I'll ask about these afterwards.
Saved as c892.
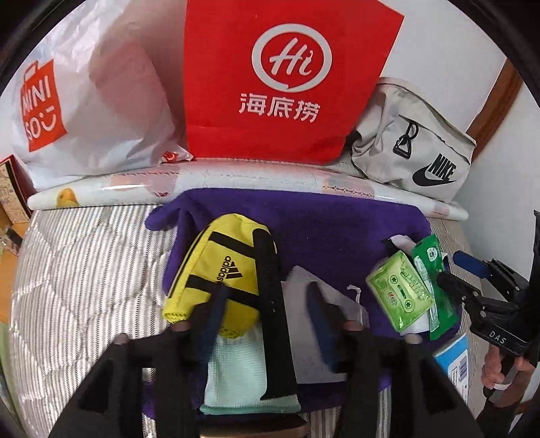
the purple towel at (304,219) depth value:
22.8cm
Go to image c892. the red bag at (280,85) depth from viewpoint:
18.2cm
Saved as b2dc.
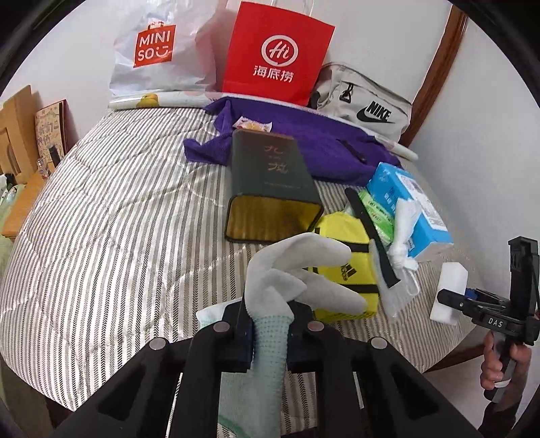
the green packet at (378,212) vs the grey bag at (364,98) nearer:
the green packet
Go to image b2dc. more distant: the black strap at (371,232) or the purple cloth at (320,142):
the purple cloth
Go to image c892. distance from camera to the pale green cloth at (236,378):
11.6cm
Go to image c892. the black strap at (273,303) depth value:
13.2cm
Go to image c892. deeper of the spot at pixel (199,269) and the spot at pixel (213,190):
the spot at pixel (213,190)
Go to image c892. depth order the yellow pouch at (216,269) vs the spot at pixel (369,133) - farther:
the spot at pixel (369,133)
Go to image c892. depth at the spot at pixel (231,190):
20.1cm
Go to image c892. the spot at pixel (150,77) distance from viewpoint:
15.1cm
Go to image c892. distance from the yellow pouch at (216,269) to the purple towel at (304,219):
12.1cm
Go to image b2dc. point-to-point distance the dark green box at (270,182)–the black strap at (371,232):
14.2cm
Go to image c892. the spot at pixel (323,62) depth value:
15.7cm
